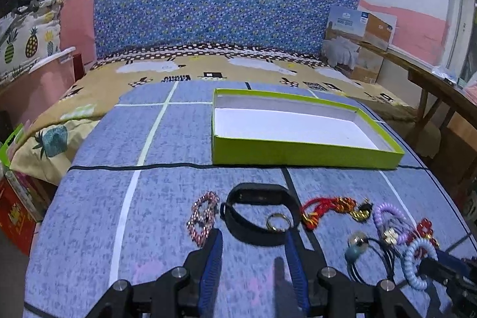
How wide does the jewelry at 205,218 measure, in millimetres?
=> 20 mm
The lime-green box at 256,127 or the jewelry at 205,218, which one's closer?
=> the jewelry
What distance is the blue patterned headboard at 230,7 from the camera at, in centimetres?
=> 95.8 cm
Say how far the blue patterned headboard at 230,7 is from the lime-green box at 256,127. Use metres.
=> 1.268 m
